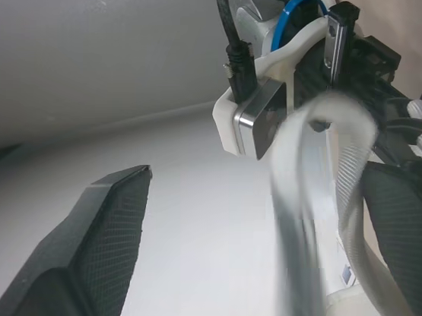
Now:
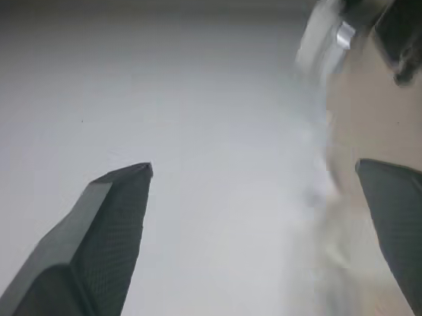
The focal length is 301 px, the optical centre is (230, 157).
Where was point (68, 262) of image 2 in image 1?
on the gripper
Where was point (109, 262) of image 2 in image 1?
on the gripper
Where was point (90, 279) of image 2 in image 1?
on the gripper
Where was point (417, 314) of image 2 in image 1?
on the gripper
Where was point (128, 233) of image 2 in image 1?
on the gripper
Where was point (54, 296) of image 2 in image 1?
on the gripper
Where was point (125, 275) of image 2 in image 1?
on the gripper
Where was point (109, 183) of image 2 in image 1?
on the gripper
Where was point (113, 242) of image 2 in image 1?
on the gripper
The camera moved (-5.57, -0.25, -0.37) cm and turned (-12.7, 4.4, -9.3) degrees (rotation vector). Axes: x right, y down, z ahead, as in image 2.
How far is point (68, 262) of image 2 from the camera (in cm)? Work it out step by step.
In image 1: it moves with the camera, so can't triangulate
Estimated depth: about 5.6 cm
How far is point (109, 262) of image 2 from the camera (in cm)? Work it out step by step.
In image 1: it moves with the camera, so can't triangulate
Estimated depth: about 7.0 cm
